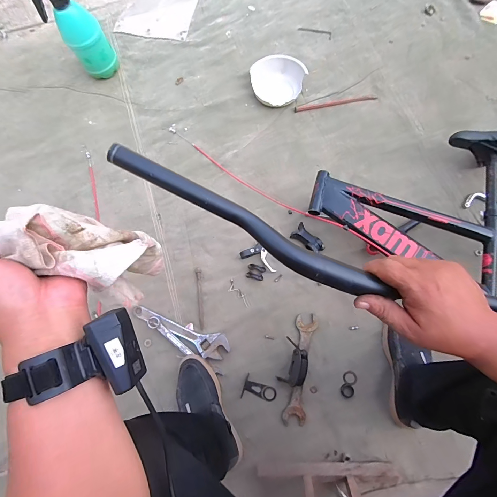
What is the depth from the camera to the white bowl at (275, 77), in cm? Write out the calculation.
Edge pixels: (249, 73), (308, 73)
Actual size across the line of sight ~ 20.0 cm
Apparent size = 308 - 249 = 59 px
Focal length ~ 280 px
Distance from the camera = focal length * actual size / apparent size = 280 * 20.0 / 59 = 94.9 cm
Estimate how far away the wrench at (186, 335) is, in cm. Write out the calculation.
Edge pixels: (134, 314), (230, 347)
Actual size across the line of sight ~ 27.5 cm
Apparent size = sqrt((230 - 134)**2 + (347 - 314)**2) = 102 px
Distance from the camera = focal length * actual size / apparent size = 280 * 27.5 / 102 = 75.5 cm
